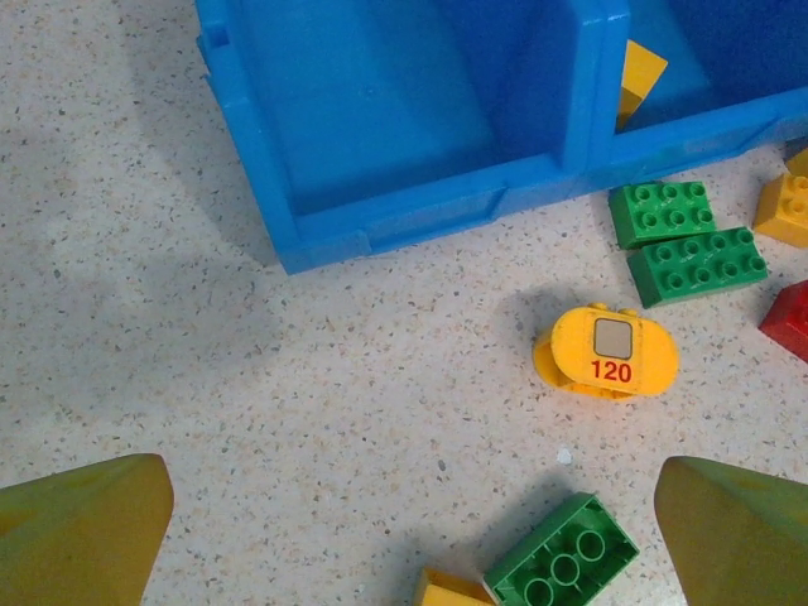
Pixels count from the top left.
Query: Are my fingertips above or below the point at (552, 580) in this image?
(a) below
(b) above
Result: (b) above
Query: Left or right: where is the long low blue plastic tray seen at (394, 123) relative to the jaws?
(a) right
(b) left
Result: (b) left
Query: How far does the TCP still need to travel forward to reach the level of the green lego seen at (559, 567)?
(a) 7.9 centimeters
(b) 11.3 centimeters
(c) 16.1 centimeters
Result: (a) 7.9 centimeters
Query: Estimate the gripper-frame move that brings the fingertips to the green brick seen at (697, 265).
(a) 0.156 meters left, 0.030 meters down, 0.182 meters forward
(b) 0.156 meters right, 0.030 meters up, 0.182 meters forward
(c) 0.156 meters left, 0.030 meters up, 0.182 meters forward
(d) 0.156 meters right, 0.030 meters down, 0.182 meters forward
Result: (d) 0.156 meters right, 0.030 meters down, 0.182 meters forward
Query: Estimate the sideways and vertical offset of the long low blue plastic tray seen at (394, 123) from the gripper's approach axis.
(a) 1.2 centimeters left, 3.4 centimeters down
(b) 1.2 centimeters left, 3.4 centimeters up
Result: (b) 1.2 centimeters left, 3.4 centimeters up
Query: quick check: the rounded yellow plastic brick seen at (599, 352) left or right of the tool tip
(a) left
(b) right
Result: (b) right
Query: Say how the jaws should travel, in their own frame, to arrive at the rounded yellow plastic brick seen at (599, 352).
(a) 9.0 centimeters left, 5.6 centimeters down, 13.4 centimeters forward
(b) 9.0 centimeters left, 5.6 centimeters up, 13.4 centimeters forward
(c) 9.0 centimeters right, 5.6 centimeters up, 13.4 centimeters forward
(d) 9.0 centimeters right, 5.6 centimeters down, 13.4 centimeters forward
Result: (d) 9.0 centimeters right, 5.6 centimeters down, 13.4 centimeters forward
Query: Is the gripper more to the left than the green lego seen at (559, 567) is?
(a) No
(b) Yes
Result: (b) Yes
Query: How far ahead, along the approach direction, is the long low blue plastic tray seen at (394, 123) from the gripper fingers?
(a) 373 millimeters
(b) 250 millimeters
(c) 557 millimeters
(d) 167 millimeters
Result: (b) 250 millimeters
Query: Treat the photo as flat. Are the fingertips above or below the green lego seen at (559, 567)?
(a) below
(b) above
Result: (b) above
